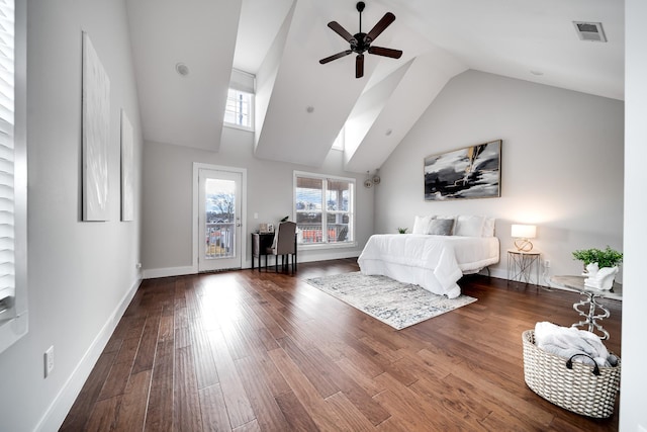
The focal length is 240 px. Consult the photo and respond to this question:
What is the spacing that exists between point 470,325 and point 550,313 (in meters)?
1.13

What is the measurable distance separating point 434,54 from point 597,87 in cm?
240

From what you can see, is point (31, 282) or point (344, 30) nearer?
point (31, 282)

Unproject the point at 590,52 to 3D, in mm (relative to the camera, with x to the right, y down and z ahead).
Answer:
(2634, -1613, 2369)

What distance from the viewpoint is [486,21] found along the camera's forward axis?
2.61m

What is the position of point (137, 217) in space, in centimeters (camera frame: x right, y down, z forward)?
(-287, 2, 372)

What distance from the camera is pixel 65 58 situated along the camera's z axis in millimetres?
1312

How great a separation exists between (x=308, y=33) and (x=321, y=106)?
127 cm

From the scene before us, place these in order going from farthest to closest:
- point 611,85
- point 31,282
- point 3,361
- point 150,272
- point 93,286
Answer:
point 150,272, point 611,85, point 93,286, point 31,282, point 3,361

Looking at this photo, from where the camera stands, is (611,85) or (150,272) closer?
(611,85)

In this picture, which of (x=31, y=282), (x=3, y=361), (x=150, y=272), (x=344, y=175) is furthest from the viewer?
(x=344, y=175)

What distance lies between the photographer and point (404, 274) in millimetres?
3854

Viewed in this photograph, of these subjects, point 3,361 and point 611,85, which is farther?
point 611,85

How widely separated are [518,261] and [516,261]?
1.1 inches

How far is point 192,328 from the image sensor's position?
229cm

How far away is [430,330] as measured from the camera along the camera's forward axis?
89.0 inches

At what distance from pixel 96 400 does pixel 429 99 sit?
6.65 meters

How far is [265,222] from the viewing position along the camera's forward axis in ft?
17.5

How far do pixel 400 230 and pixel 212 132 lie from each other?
14.3 ft

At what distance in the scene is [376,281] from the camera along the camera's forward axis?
3.91 meters

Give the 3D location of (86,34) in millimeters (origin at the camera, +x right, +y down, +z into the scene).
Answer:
(-1551, -1184, 1573)

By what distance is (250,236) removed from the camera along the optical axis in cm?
510

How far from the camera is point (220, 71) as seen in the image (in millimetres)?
3619
